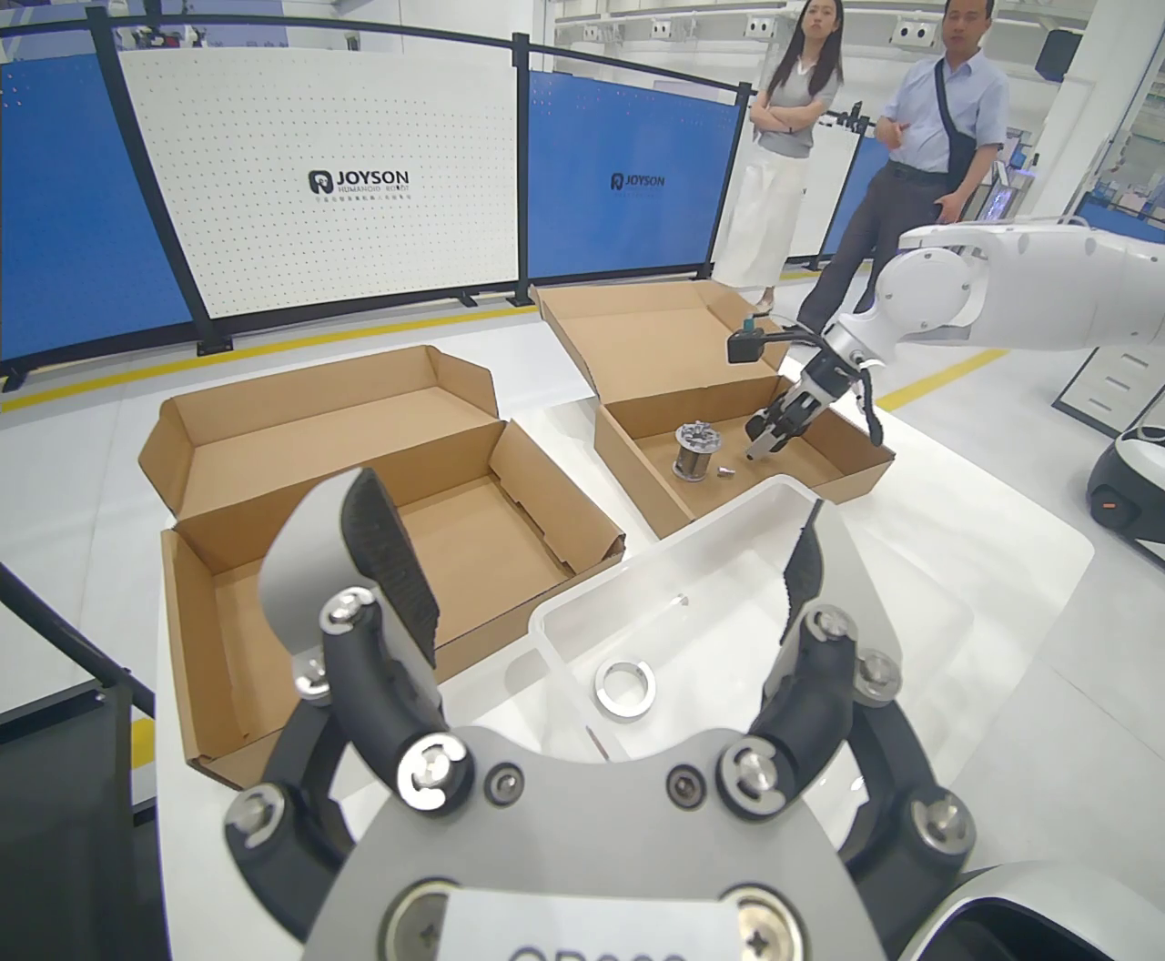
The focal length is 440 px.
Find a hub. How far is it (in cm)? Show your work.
Position in the image: (694, 448)
Endpoints: (694, 481), (699, 422)
Size in the image = √((699 − 694)² + (481 − 422)²) = 59 px
True size ≈ 7.2 cm
Depth = focal length × true size / size in the image = 440 × 7.2 / 59 = 53.7 cm
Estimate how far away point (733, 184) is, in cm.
236.9
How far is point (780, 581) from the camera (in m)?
0.453
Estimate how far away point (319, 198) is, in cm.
167.4
